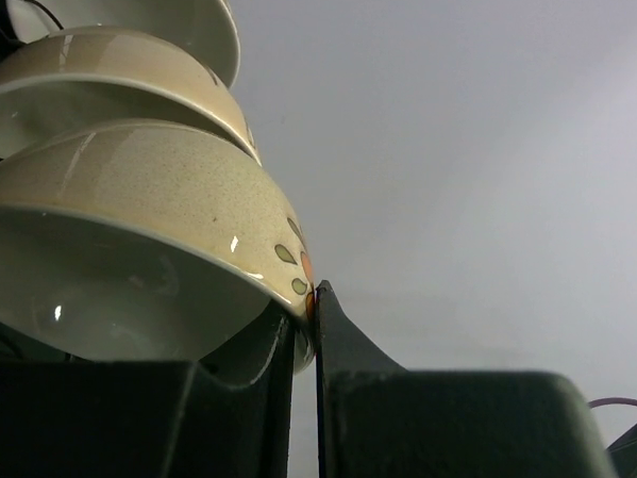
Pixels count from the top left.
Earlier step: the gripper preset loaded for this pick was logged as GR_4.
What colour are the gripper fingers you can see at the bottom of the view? Black
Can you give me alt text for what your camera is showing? Glazed bowls with a painted motif sit close to a robot's dark gripper fingers, against a plain pale background.
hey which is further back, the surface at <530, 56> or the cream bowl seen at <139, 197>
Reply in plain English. The surface at <530, 56> is further.
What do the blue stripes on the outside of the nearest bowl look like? The nearest bowl has no blue stripes; its outside has a leaf or petal-like pattern in green and orange.
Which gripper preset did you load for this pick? GR_4
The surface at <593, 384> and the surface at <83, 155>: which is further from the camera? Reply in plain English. That would be the surface at <593, 384>.
